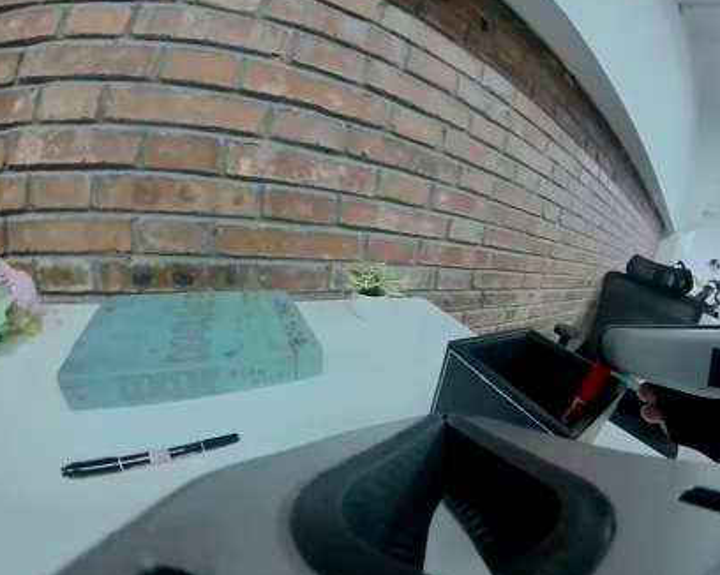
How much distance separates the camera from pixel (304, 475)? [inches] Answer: 2.4 in
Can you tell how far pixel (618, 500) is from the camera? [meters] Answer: 0.030 m
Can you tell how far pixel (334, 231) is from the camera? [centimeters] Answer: 45.7 cm
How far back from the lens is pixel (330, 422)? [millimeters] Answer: 229 mm
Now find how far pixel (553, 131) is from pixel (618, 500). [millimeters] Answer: 865 mm
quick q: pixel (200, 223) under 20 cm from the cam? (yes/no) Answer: no
